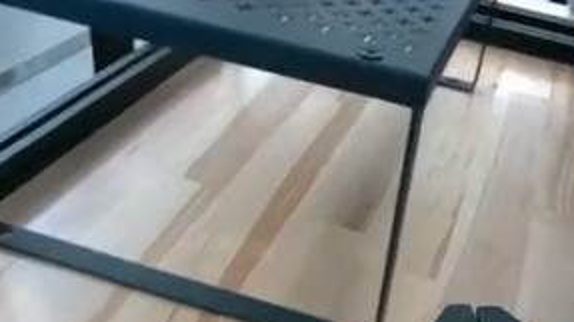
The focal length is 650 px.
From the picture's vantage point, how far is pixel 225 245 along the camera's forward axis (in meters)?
0.352

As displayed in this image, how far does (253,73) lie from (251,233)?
7.85 inches

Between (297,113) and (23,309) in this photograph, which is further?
(297,113)

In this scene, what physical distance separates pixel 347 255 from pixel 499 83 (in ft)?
0.919

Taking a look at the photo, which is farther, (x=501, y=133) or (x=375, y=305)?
(x=501, y=133)

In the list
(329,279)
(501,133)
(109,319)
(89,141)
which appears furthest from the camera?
(501,133)

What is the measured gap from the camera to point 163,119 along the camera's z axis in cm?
46.2

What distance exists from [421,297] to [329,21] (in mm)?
149

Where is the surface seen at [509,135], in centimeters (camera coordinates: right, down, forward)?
(16.8, -2.1, 47.5)

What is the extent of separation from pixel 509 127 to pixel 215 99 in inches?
8.65

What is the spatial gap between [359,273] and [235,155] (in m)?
0.131

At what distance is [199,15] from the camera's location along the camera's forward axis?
0.810 ft

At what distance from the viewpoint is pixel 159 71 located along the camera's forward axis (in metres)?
0.498

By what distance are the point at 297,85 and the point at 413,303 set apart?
245 millimetres

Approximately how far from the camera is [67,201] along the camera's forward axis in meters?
0.378

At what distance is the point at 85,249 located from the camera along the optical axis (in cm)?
34.5

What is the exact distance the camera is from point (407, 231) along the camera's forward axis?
0.368 meters

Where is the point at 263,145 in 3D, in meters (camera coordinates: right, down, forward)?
(-0.014, -0.010, 0.440)

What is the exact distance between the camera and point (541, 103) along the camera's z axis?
52.3 centimetres

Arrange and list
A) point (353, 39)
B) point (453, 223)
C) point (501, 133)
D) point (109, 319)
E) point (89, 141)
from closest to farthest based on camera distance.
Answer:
point (353, 39) → point (109, 319) → point (453, 223) → point (89, 141) → point (501, 133)

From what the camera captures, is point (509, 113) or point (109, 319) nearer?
point (109, 319)

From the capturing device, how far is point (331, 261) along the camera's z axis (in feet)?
1.126

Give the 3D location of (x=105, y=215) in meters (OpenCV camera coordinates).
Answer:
(-0.094, 0.030, 0.369)
